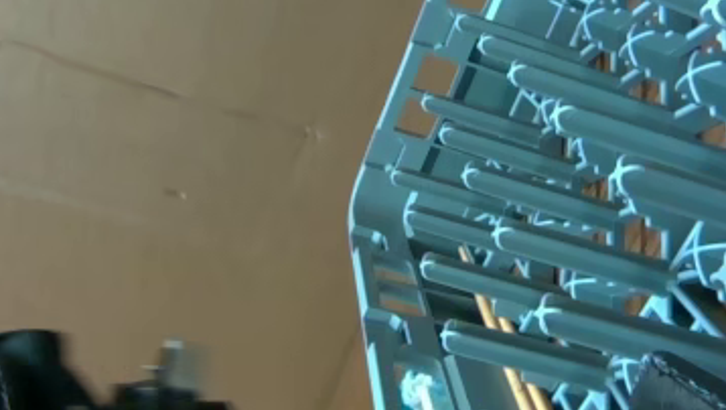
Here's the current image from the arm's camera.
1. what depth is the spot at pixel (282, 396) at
It's 771 millimetres away.
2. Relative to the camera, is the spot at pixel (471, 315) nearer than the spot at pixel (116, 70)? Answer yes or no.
yes
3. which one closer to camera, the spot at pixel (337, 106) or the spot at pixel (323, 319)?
The spot at pixel (337, 106) is in front.
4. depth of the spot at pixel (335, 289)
Estimated at 706 millimetres.
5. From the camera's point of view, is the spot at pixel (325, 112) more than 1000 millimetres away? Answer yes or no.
no
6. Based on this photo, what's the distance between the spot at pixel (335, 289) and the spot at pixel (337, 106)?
approx 204 millimetres
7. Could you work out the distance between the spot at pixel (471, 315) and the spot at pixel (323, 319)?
roughly 330 millimetres
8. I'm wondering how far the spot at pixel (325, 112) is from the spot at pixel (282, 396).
Approximately 348 millimetres.
